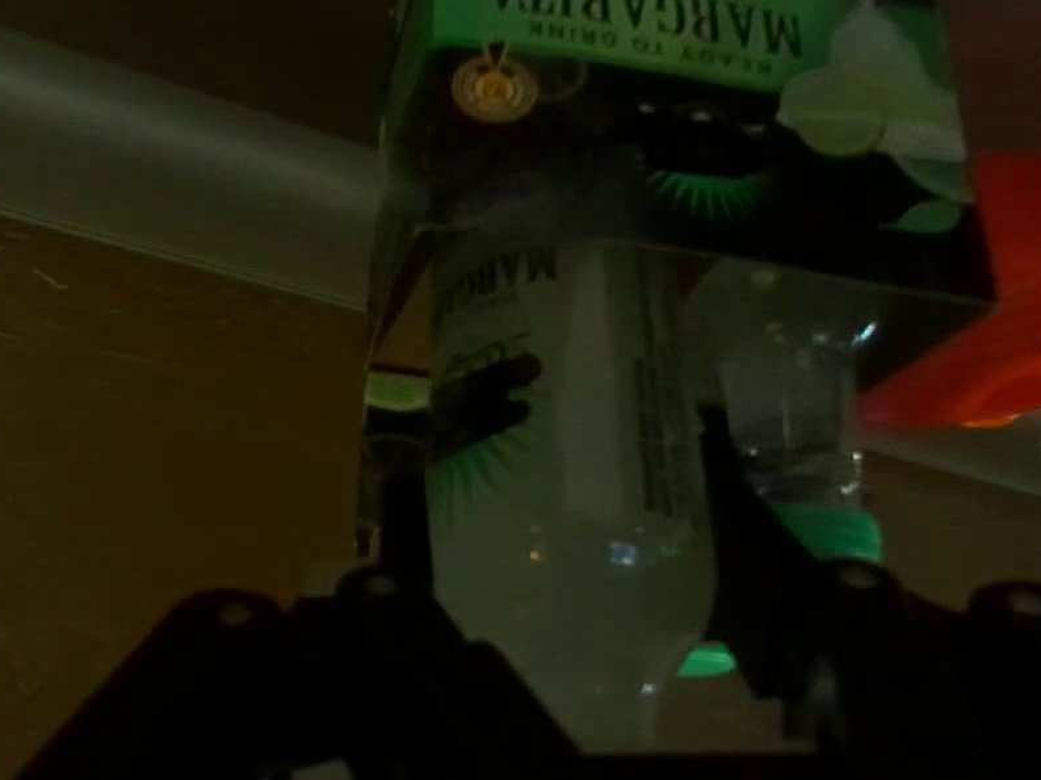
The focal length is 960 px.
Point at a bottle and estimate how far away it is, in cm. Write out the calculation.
Location: (573, 556)
Edge pixels: (427, 492), (702, 492)
Size in the image = 702 - 427 = 275 px
True size ≈ 4.4 cm
Depth = focal length * true size / size in the image = 960 * 4.4 / 275 = 15.4 cm
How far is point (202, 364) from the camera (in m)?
0.413
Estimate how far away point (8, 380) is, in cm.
38.3
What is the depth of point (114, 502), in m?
0.382
